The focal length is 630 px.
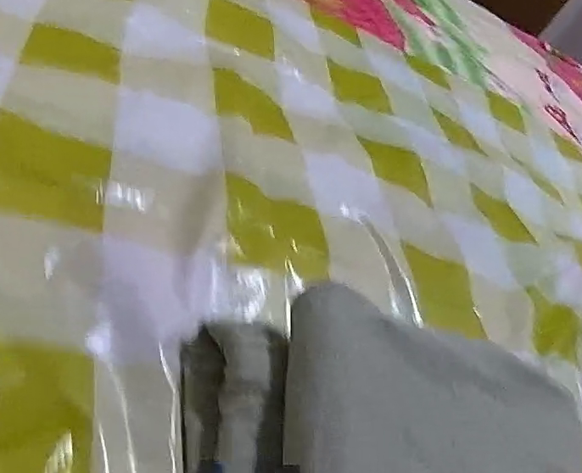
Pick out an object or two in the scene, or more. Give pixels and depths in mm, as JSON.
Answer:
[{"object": "grey pants", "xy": [427, 411], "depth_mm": 226}]

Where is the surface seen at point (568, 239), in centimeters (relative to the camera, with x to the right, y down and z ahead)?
(24.8, -0.4, 53.1)

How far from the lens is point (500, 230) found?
0.46m

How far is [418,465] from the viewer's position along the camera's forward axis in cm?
20.5

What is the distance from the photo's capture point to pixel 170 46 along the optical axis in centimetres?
38.5

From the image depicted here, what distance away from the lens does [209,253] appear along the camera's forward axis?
26.3cm

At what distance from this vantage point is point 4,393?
7.04 inches

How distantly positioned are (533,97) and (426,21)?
0.611ft

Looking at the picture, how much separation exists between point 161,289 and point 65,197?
5.7cm

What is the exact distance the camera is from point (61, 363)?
0.20 m

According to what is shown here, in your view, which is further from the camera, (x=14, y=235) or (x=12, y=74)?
(x=12, y=74)

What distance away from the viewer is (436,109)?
1.856ft

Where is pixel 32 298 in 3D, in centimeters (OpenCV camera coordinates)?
(-9.0, 2.0, 20.7)

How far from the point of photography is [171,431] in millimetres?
201

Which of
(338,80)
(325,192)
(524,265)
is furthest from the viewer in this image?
(338,80)

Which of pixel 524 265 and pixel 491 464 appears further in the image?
pixel 524 265

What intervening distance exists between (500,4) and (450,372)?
3246 mm

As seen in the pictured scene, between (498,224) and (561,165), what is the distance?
0.877 ft
